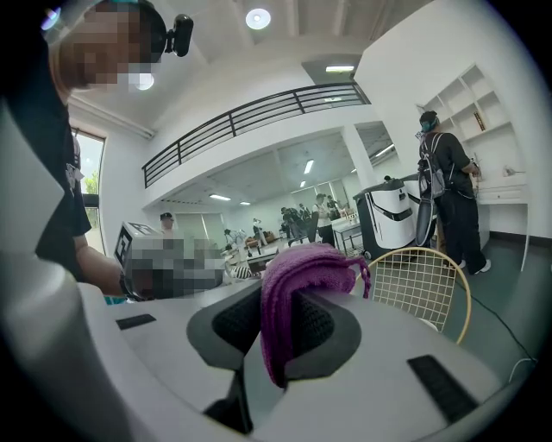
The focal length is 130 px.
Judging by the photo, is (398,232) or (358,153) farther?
(358,153)

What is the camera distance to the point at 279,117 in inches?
92.78

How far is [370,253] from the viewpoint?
1697 mm

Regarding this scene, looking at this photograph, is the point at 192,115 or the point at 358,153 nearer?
the point at 358,153

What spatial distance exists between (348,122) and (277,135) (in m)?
1.418

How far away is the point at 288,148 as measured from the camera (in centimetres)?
302.0

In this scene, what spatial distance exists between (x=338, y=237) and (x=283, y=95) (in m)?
3.432

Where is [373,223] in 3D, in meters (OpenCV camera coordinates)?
(1.301, 0.100, 1.543)

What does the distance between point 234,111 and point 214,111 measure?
553mm

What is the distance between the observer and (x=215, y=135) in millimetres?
2508

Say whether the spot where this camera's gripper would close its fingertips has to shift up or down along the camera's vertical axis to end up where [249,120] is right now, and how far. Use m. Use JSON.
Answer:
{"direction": "up", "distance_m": 2.109}

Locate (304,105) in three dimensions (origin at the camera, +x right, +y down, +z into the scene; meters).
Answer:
(0.567, -2.349, 2.269)

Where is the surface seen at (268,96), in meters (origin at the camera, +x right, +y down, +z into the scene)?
(-0.195, -2.665, 2.301)

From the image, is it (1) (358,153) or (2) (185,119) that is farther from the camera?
(2) (185,119)

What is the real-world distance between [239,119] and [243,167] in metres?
1.213

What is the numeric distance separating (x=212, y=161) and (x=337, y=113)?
2.666 meters

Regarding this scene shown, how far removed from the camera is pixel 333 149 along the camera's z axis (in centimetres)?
355.4

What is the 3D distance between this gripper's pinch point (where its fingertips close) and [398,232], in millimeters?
1866

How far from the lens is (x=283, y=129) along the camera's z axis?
7.154 feet

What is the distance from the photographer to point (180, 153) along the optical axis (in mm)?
2590

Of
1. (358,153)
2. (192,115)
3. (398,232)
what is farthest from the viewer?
(192,115)

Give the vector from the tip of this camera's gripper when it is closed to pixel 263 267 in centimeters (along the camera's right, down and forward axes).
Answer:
(-26.3, 94.1, 231.2)

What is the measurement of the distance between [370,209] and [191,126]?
4.139 metres

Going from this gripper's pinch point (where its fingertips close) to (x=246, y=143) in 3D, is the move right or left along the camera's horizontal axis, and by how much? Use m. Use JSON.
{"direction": "left", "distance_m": 0.589}

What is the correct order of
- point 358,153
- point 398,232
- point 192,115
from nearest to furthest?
point 398,232 < point 358,153 < point 192,115

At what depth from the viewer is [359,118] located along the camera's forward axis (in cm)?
198.2

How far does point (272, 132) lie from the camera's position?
2205 mm
